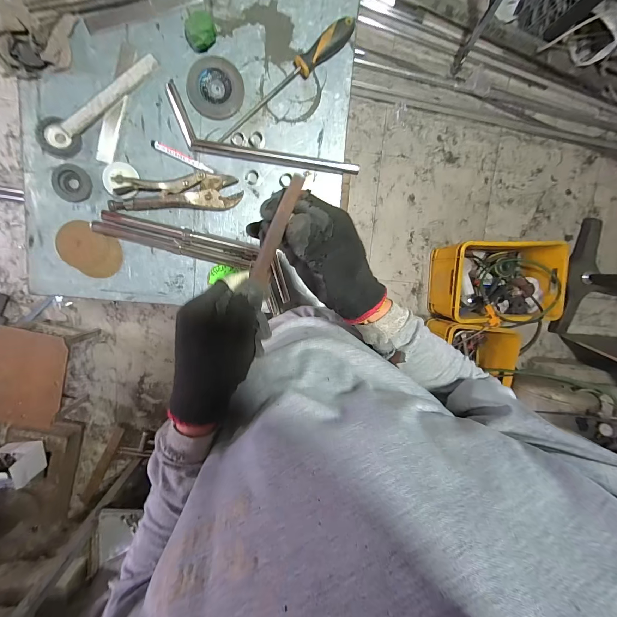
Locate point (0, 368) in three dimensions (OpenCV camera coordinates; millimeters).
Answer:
(-1230, 240, 1132)

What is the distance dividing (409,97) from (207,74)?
127.6cm

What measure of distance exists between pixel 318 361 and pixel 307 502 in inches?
6.35

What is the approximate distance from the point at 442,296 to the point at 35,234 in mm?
1481

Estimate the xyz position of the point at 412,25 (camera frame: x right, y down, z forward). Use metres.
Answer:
(0.497, -1.350, 1.363)

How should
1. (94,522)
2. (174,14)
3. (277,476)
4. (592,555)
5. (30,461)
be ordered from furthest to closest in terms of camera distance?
(30,461), (94,522), (174,14), (277,476), (592,555)

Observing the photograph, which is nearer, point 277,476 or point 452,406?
point 277,476

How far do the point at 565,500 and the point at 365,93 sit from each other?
1.667 metres

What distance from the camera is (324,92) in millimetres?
521

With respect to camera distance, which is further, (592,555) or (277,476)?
(277,476)

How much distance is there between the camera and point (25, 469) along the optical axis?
48.78 inches

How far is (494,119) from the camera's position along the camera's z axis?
1475 millimetres

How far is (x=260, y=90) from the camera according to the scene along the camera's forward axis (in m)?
0.508

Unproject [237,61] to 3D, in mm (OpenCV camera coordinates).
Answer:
(-123, -428, 497)

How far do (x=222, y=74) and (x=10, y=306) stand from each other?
60.80 inches

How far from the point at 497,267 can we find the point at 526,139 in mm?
703

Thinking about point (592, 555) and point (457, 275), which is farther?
point (457, 275)

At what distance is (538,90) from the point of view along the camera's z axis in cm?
146.3

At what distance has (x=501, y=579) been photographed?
139mm

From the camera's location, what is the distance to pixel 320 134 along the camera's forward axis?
0.531m

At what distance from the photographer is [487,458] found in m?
0.204

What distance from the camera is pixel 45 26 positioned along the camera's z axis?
44.7cm

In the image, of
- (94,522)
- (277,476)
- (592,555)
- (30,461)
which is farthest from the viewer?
(30,461)
